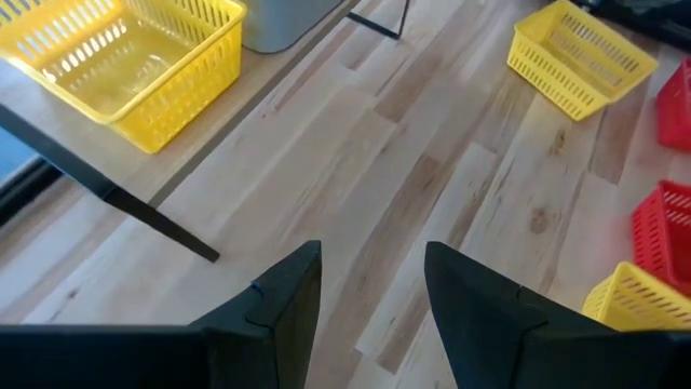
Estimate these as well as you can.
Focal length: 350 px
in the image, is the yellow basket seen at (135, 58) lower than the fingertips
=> No.
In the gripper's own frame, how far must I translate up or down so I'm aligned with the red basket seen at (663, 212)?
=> Down 3.0 inches.
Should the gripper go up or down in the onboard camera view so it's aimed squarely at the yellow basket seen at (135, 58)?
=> Up.
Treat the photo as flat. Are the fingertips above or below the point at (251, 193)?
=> Below.
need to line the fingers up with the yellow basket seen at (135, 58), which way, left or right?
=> Left.
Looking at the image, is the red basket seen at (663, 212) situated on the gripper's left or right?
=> Right.
